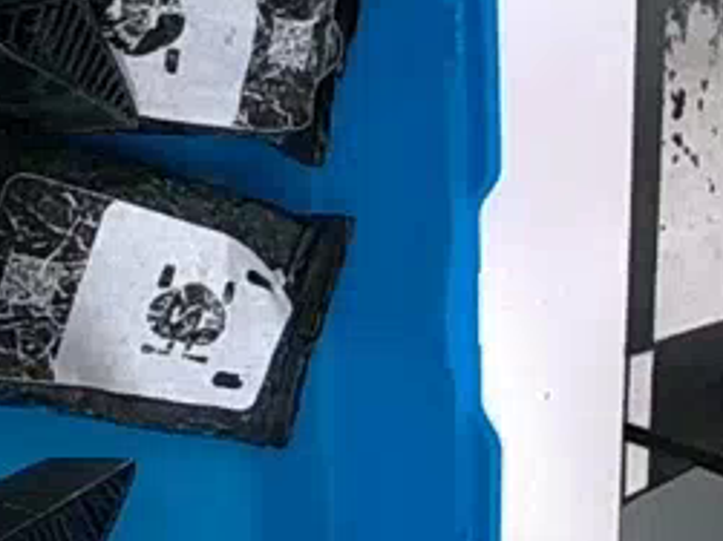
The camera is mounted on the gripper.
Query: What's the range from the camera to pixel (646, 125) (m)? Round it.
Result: The distance from the camera to pixel (646, 125) is 1.59 m.
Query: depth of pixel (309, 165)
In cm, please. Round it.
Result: Seen from the camera, pixel (309, 165) lies at a depth of 23 cm.
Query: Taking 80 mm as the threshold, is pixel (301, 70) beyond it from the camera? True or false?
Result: True
